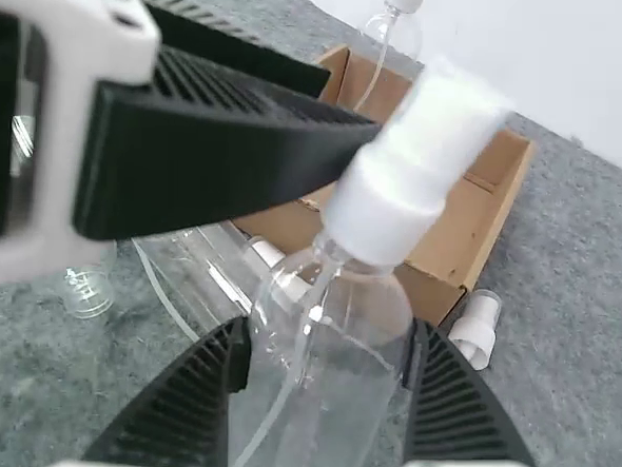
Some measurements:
Subtracting the depth of the point at (235, 196) from that of the point at (344, 453) gives 0.052 m.
A string stretched from the point at (33, 133) to the point at (110, 110) would measure 0.013 m.
Of the point at (160, 144) and the point at (402, 35), the shallower in depth is the point at (160, 144).
In camera coordinates, the point at (33, 133) has a depth of 0.066 m.
In this image, the depth of the point at (110, 110) is roughly 0.061 m.
The camera sees the point at (132, 178) at a depth of 0.068 m.
